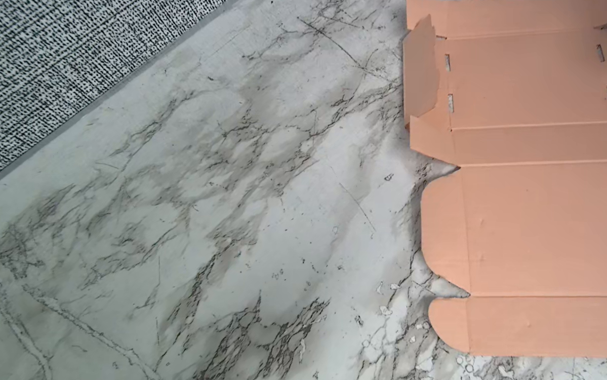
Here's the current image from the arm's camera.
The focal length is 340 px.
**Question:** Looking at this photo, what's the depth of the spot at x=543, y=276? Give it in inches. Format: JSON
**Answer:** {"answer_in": 8.9}

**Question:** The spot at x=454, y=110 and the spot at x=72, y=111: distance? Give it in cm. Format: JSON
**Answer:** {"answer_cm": 42.3}

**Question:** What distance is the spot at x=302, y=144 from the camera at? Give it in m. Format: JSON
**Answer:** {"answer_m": 0.332}

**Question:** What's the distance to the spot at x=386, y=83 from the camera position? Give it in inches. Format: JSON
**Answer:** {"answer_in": 13.1}

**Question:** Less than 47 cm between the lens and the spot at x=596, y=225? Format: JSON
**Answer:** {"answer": true}

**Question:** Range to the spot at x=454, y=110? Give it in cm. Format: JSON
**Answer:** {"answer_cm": 30.1}

